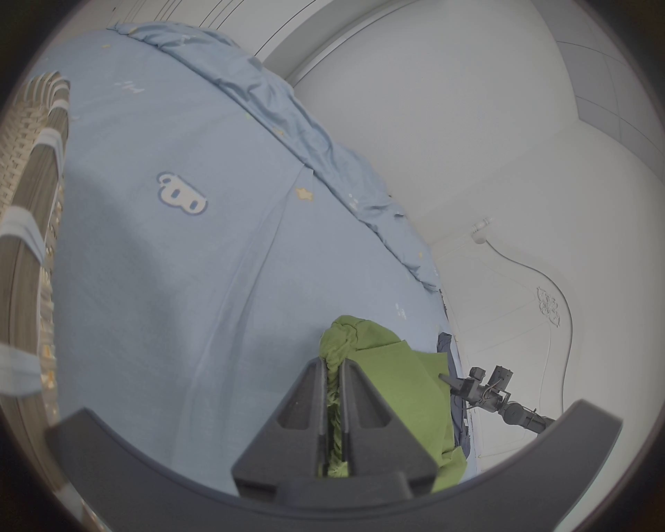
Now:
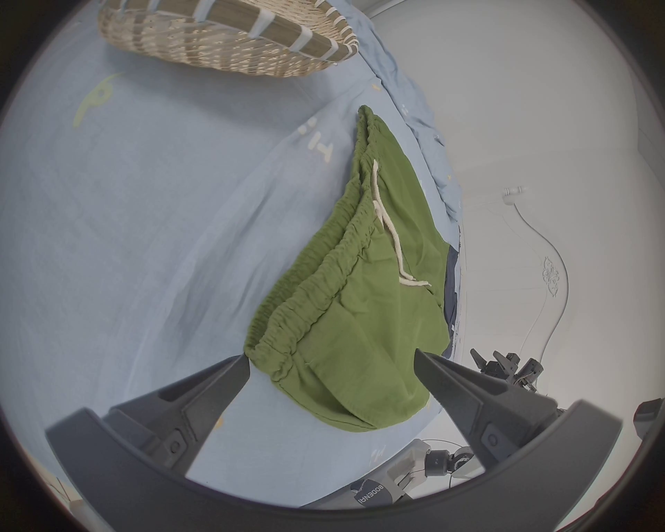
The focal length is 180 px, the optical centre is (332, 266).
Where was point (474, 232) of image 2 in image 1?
[455, 285]
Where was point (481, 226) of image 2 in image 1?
[460, 276]
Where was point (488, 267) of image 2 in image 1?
[481, 322]
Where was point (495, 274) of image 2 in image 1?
[492, 327]
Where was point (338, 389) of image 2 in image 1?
out of view
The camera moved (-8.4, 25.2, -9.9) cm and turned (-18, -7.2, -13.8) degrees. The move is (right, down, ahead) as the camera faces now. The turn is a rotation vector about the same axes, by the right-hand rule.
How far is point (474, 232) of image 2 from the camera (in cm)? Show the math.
In image 1: (455, 285)
Lens distortion: too large to triangulate
Estimated depth: about 101.0 cm
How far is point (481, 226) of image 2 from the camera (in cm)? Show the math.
In image 1: (460, 276)
Lens distortion: too large to triangulate
Estimated depth: about 98.8 cm
